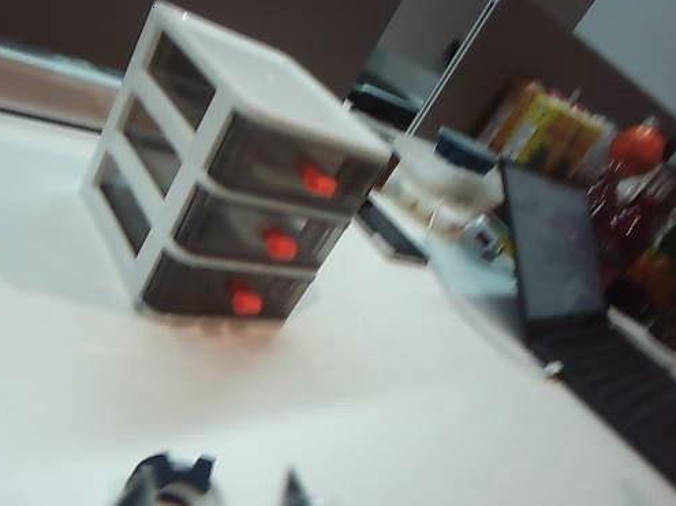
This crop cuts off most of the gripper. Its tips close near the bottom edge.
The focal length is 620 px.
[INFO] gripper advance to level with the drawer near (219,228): 0.289 metres
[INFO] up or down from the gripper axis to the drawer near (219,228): down
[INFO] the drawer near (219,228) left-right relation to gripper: left
